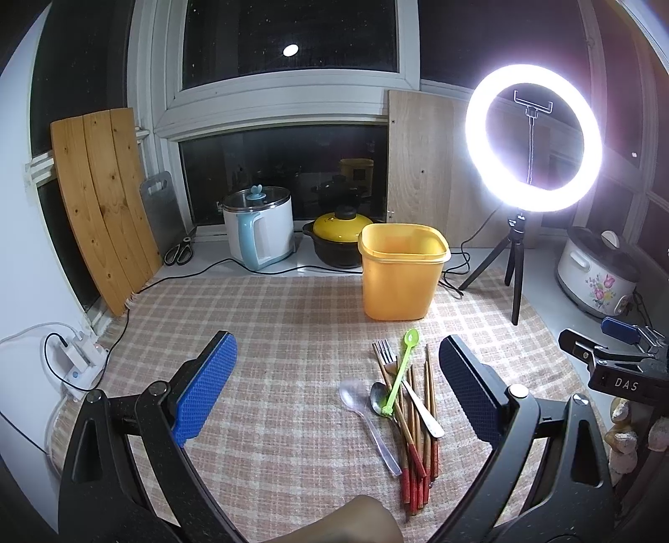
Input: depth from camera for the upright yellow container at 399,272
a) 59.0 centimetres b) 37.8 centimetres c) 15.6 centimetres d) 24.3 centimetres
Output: b
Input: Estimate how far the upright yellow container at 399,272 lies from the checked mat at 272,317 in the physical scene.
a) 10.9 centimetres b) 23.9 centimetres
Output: b
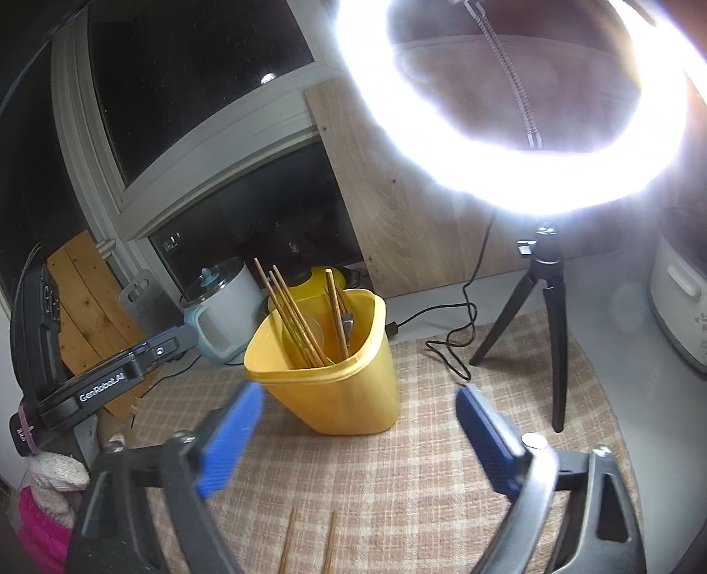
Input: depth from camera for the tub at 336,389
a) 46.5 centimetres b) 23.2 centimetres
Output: b
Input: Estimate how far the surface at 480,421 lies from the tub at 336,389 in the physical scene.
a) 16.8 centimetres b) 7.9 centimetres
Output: a
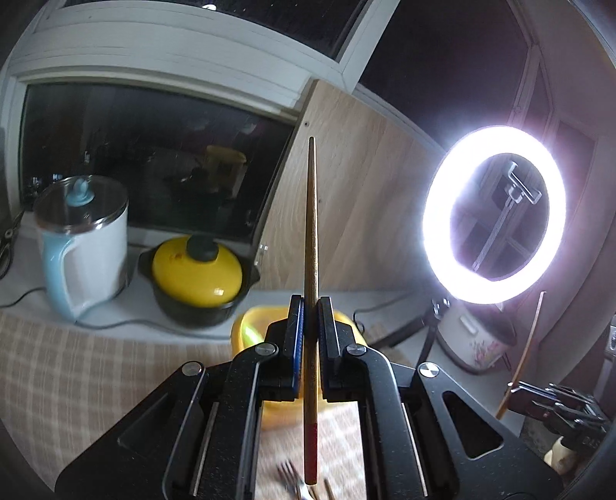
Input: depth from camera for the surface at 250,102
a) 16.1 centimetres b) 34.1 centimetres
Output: b
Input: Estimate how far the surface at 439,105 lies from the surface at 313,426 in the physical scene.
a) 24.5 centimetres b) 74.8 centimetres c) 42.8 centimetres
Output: b
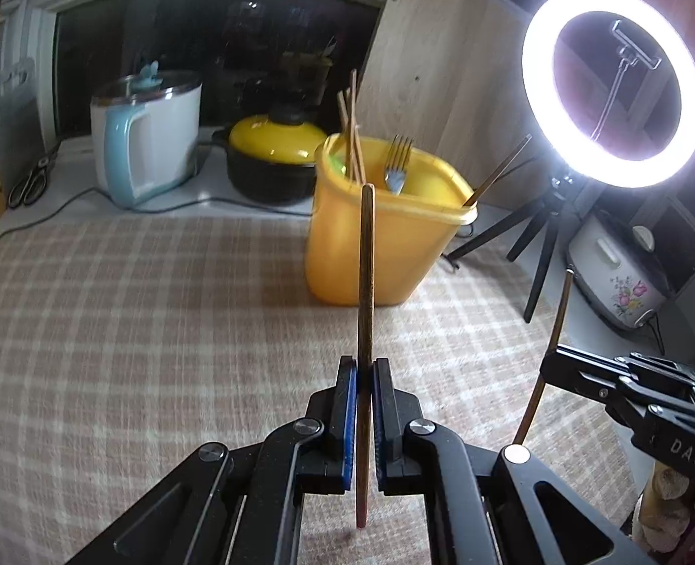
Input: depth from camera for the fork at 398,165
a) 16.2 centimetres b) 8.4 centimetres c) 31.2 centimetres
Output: c
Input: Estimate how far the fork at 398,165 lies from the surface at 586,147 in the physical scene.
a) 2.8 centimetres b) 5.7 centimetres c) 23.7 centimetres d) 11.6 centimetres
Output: c
